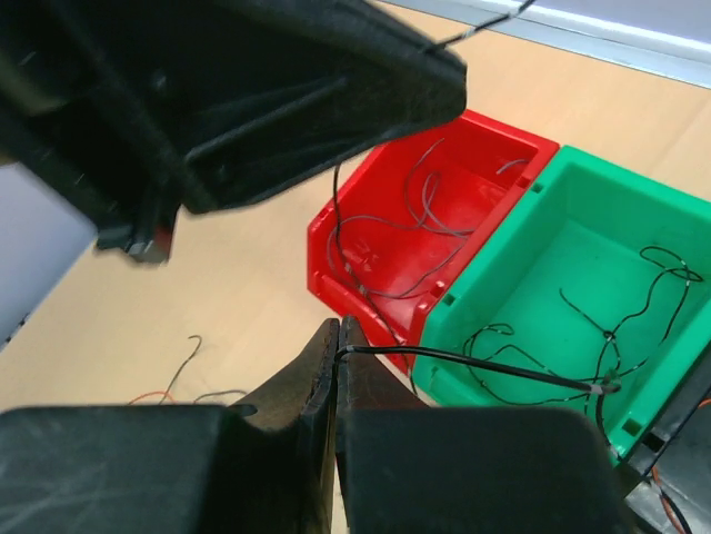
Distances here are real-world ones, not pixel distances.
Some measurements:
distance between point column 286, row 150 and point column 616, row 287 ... 26.5 centimetres.
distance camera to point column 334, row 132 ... 12.7 centimetres.
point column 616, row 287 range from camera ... 29.9 centimetres.
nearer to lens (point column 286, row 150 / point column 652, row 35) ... Point column 286, row 150.
